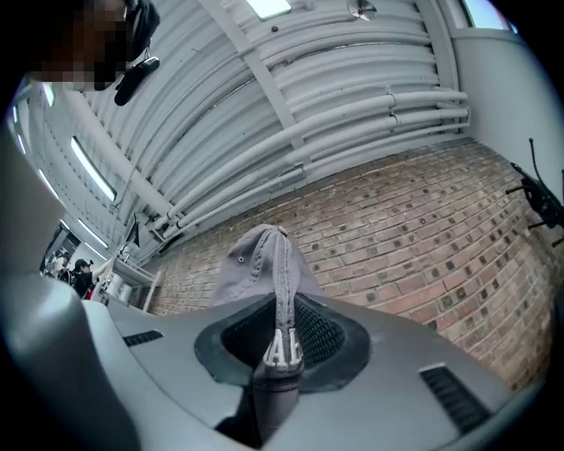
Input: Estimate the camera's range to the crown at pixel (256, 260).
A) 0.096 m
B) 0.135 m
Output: B
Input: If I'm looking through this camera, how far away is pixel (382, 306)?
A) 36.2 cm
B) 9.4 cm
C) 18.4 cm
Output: A
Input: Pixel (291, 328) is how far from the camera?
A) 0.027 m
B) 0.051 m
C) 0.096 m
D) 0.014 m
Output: C
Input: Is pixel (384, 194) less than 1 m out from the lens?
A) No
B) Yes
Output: B
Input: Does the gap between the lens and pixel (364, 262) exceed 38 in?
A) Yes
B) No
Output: B
